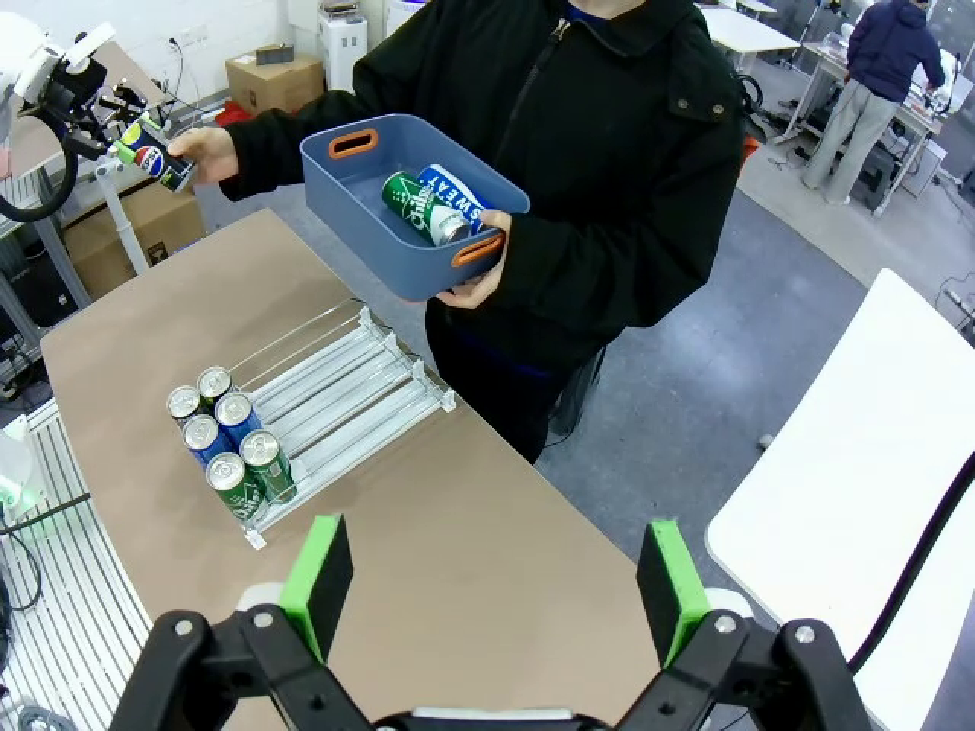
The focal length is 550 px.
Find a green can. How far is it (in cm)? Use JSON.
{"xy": [412, 198], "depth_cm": 67.4}
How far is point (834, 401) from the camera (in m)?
0.974
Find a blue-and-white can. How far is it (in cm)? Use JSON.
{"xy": [448, 186], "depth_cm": 68.7}
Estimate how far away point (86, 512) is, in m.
0.806
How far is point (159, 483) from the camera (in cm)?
74.0
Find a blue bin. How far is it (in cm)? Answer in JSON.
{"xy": [354, 159], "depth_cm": 72.7}
